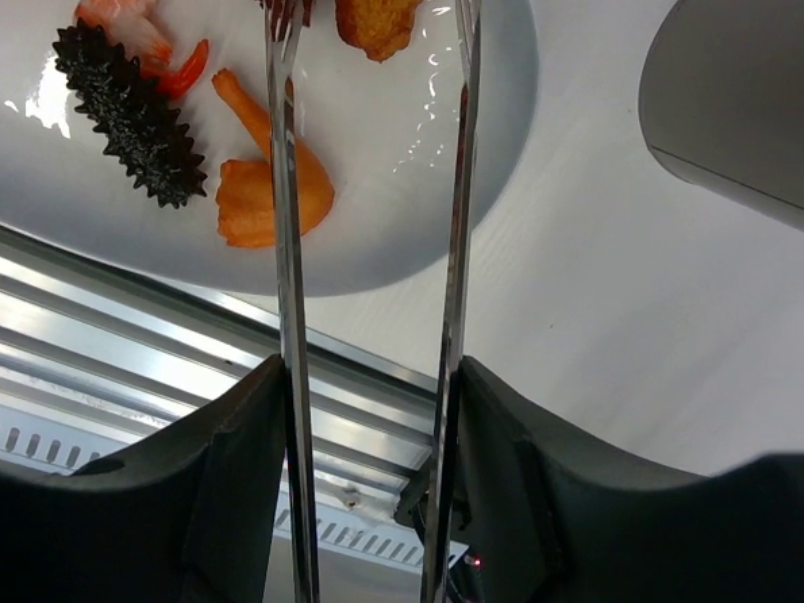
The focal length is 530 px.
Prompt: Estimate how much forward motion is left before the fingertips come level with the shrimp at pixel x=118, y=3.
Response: approx. 12.1 cm

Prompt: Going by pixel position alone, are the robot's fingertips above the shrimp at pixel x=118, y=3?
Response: no

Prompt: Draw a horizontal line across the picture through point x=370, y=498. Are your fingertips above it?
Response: yes

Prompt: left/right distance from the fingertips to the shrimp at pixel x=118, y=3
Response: left 9.1 cm

